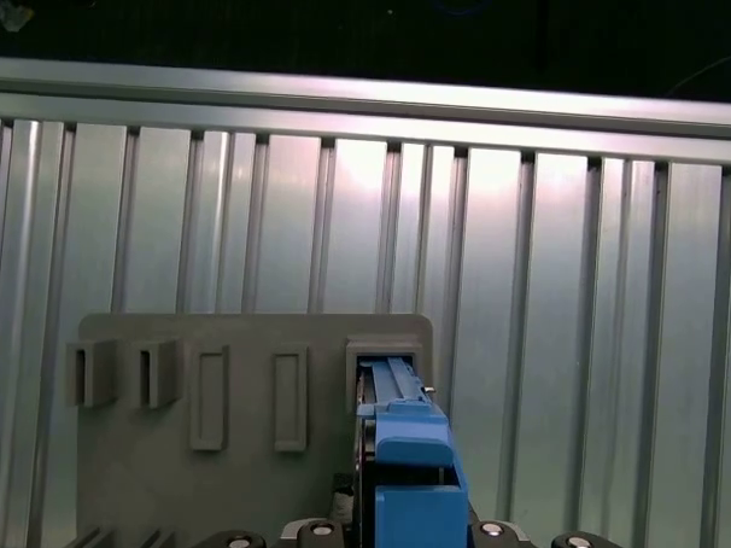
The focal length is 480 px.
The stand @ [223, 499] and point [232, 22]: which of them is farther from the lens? Point [232, 22].
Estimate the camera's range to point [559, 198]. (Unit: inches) Around 11.1 in.
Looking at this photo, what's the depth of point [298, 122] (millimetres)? Around 287 mm.
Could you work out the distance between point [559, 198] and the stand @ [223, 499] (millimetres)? Around 263 mm.
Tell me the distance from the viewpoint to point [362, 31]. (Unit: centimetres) Around 113.0 cm.
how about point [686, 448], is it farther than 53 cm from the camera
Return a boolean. False
